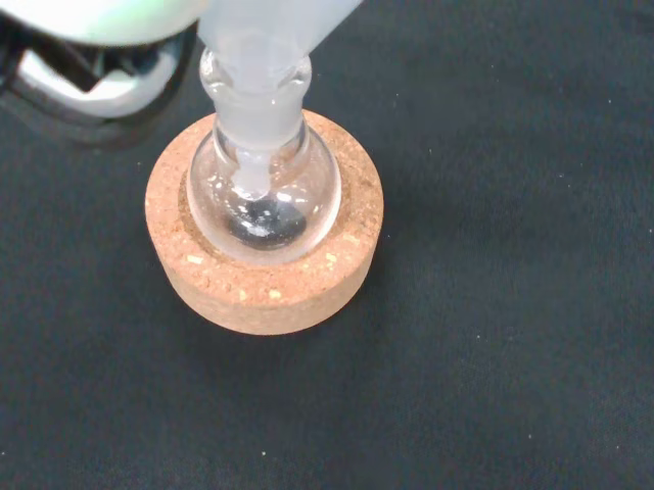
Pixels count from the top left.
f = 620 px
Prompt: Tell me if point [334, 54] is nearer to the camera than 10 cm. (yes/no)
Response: no

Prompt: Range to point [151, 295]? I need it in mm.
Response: approximately 218 mm

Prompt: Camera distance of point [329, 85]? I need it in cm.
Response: approximately 26.7 cm

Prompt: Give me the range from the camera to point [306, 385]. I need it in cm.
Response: approximately 20.8 cm

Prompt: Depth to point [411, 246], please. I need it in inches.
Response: approximately 9.2 in

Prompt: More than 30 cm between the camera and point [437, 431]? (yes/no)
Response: no

